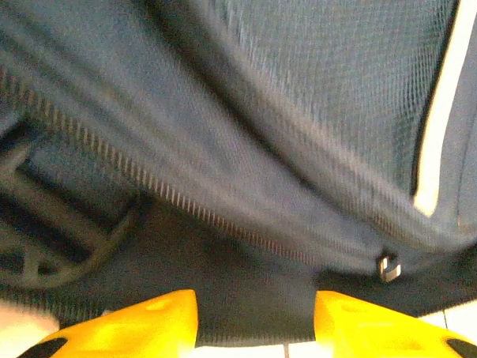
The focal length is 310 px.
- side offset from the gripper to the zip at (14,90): left by 0.046 metres
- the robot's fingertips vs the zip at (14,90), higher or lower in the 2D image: lower
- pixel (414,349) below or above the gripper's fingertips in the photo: below
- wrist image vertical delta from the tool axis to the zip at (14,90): up by 0.063 metres
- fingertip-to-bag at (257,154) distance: 0.047 metres
